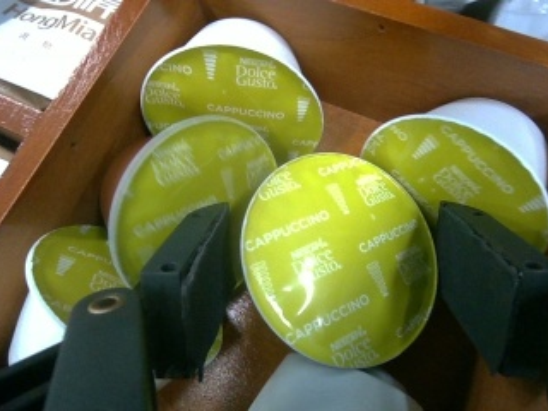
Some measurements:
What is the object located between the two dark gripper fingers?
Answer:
The object between the two dark gripper fingers is a coffee capsule with a green lid.
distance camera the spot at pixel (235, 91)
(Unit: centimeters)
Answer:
10
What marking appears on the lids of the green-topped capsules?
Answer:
The lids are marked with repeated white lettering that includes the words "Cappuccino" and "Dolce Gusto".
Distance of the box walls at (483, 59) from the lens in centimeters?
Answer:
9
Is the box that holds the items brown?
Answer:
Yes, the box that holds the items is brown.
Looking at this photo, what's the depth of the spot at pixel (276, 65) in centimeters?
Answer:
10
